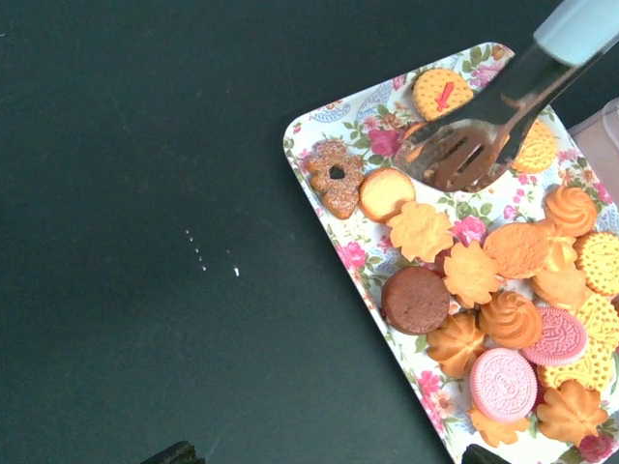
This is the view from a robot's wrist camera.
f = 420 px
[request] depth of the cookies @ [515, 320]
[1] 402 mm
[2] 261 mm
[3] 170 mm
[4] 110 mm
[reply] [2] 261 mm
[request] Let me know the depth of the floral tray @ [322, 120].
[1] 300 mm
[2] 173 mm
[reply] [1] 300 mm
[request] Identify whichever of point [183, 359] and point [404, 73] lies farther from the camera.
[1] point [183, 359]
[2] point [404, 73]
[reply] [2] point [404, 73]
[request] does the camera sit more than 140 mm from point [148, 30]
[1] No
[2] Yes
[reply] [2] Yes
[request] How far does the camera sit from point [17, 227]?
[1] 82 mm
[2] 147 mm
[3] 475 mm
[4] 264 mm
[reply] [4] 264 mm
